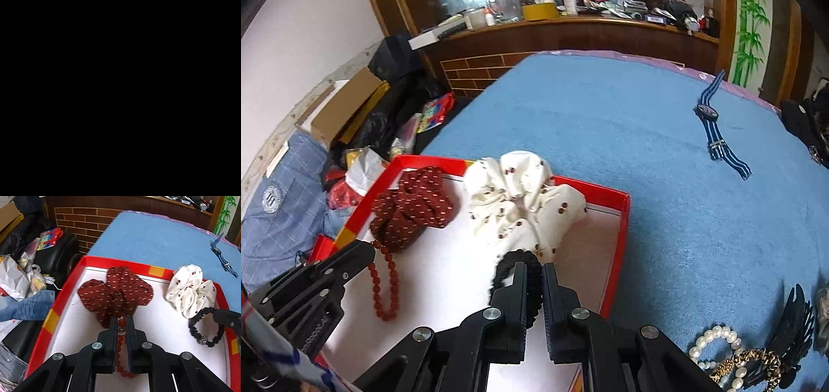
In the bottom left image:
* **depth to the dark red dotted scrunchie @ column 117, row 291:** 16.6 cm
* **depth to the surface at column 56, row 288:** 67.5 cm
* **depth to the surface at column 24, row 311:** 49.0 cm
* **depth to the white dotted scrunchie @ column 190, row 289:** 16.9 cm
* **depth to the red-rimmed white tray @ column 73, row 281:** 18.2 cm
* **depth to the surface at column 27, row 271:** 62.2 cm
